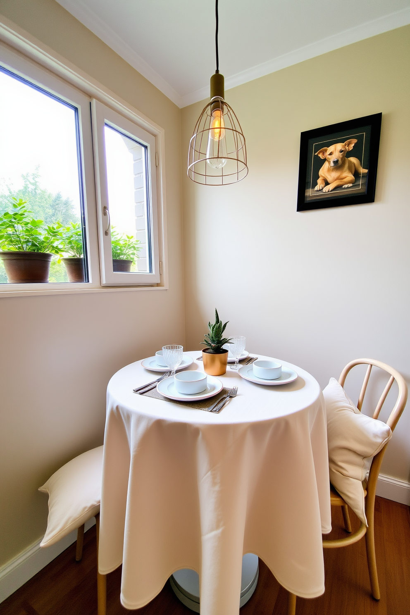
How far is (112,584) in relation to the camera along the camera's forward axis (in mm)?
1068

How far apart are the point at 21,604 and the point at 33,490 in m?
0.39

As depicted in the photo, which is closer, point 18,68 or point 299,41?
point 18,68

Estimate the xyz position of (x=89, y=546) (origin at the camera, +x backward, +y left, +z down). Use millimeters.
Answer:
(-1248, 573, 1190)

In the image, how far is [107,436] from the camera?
89cm

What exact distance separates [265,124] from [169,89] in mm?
772

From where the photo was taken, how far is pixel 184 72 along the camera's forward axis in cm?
169

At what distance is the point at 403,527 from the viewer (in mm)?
1331

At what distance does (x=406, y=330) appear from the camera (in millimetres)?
1408

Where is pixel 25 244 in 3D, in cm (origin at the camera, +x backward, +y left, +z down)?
(-116, 83, -29)

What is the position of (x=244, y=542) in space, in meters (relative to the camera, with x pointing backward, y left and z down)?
(-0.87, -0.14, 0.81)

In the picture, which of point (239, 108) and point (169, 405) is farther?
point (239, 108)

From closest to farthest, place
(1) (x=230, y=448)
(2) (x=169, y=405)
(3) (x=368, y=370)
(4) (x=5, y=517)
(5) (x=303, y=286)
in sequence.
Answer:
(1) (x=230, y=448) → (2) (x=169, y=405) → (4) (x=5, y=517) → (3) (x=368, y=370) → (5) (x=303, y=286)

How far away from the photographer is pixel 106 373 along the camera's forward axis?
4.78ft

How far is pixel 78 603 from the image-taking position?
100 centimetres

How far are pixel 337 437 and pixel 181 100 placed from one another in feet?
8.04

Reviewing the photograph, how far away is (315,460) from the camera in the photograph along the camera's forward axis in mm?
916

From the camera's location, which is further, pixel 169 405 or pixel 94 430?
pixel 94 430

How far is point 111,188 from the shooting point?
1535mm

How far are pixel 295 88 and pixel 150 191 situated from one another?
113 cm

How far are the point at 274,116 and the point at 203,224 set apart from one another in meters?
0.83

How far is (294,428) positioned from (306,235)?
1254 mm

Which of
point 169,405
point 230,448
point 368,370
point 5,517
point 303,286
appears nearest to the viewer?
point 230,448
